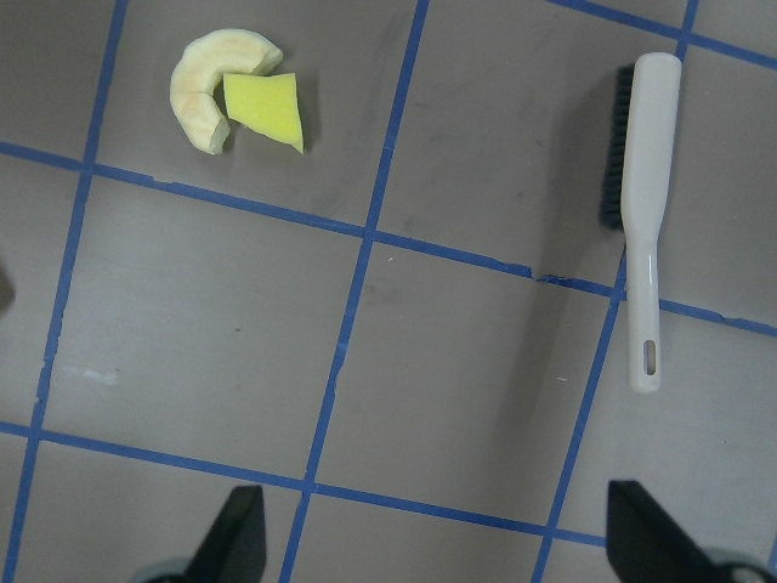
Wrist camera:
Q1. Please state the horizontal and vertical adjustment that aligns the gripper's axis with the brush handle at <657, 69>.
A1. 200mm to the right and 206mm up.

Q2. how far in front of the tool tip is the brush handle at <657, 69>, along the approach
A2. 318mm.

